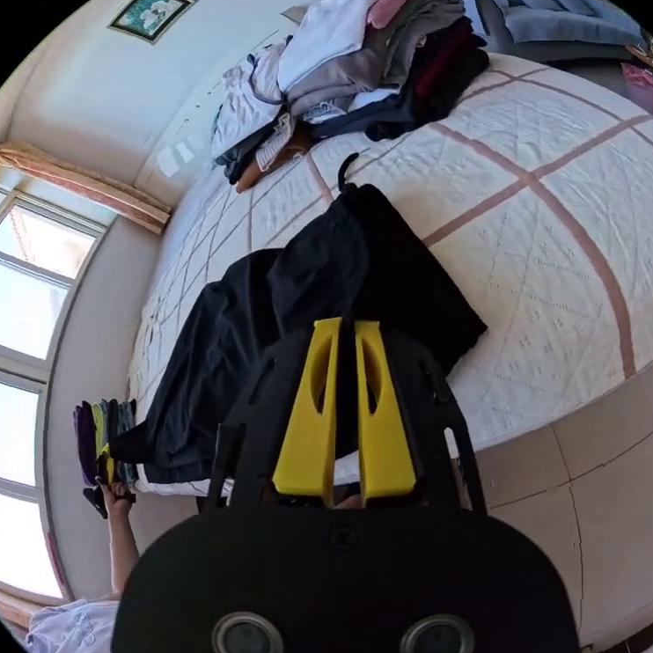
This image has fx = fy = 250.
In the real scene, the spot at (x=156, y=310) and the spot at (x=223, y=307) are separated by eighty-two centimetres, point to point.
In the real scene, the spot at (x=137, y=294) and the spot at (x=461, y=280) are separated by one hundred eighty-seven centimetres, point to point.
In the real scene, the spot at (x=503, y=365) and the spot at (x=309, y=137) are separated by fifty-two centimetres, point to point.
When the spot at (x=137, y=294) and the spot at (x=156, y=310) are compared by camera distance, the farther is the spot at (x=137, y=294).
